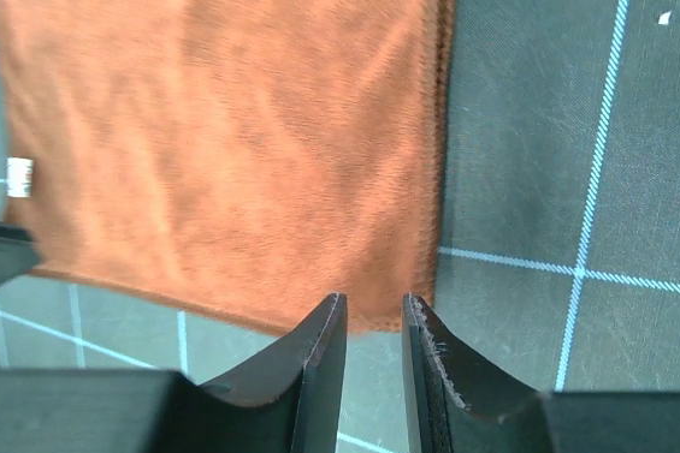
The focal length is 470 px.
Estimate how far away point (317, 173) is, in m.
0.217
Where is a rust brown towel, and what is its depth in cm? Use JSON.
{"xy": [228, 123], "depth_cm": 23.3}
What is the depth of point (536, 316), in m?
0.190
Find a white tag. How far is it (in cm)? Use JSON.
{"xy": [19, 166], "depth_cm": 30.5}
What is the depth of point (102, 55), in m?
0.260
